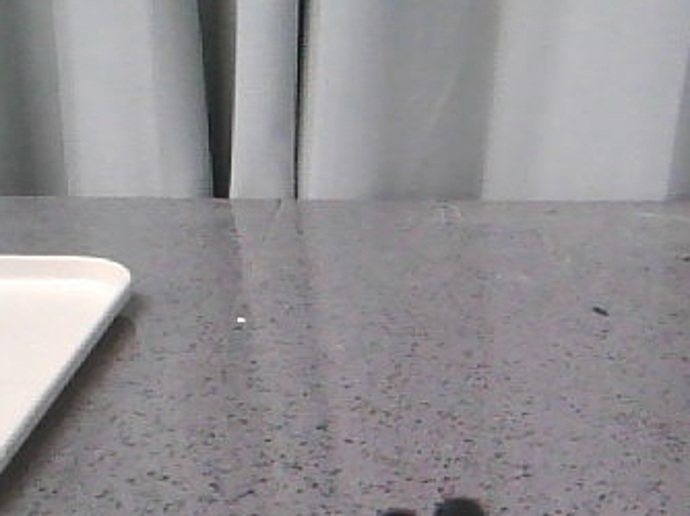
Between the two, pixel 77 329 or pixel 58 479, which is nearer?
pixel 58 479

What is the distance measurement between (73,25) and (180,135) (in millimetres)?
89

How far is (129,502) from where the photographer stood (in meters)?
0.317

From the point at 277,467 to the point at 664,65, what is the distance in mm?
405

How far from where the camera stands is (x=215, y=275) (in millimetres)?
516

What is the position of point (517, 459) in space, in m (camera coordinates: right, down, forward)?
(0.058, 0.068, 0.338)

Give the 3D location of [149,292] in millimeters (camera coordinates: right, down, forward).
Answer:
(-93, 17, 495)

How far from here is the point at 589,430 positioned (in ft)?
1.166

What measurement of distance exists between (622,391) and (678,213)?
0.263m

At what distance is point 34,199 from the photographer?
0.655 meters

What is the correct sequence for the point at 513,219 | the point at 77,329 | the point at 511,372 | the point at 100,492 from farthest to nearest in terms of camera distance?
1. the point at 513,219
2. the point at 77,329
3. the point at 511,372
4. the point at 100,492

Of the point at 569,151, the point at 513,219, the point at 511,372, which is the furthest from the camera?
the point at 569,151

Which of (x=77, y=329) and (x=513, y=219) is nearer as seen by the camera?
(x=77, y=329)

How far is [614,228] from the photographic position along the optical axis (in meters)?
0.590

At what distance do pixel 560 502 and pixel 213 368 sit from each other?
15.8cm

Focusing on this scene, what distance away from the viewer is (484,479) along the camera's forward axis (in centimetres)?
32.5

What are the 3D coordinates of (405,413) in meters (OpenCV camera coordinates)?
(0.022, 0.057, 0.370)

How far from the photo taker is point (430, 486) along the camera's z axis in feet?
1.055

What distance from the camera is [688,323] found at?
1.482ft

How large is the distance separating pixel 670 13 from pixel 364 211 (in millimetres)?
219

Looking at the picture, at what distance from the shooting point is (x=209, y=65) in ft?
2.125

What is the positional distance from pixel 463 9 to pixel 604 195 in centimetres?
14.9
